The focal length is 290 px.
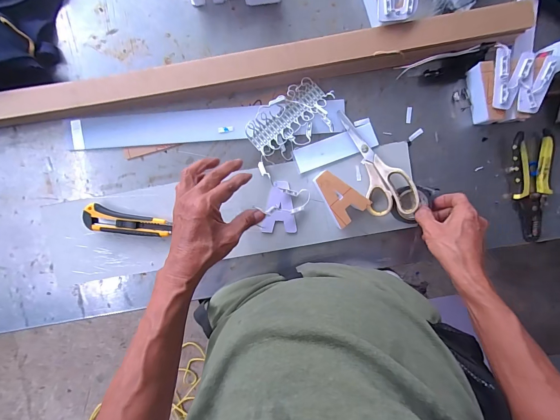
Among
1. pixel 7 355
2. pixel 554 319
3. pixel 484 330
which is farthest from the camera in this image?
pixel 7 355

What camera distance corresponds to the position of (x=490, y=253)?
1278 millimetres

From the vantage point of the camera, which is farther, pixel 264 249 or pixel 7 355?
pixel 7 355

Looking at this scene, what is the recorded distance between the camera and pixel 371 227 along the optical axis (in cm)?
48.5

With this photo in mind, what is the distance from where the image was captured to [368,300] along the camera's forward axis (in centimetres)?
31.5

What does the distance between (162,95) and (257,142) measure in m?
0.171

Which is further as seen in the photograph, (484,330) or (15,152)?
(15,152)

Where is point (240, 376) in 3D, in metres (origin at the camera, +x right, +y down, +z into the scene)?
(-0.036, 0.152, 0.269)

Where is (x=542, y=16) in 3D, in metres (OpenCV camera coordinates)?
(0.404, -0.298, 0.454)

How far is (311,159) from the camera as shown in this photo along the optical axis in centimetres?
47.9

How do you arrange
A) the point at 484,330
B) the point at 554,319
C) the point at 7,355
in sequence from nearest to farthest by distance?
the point at 484,330
the point at 554,319
the point at 7,355

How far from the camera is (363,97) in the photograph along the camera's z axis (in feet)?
1.557

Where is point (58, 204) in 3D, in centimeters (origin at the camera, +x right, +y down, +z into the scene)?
(-36.8, -0.9, 48.9)

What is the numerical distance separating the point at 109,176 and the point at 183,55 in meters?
0.233

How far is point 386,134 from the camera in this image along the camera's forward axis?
1.563 ft

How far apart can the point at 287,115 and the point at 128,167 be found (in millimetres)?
274

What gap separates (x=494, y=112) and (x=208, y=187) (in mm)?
425

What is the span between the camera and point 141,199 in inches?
19.19

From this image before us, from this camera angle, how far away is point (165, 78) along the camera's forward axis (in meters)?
0.445

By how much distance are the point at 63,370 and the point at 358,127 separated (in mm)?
1599

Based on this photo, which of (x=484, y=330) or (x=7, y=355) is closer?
(x=484, y=330)

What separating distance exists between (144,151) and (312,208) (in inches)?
11.42

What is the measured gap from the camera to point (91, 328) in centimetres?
128.6
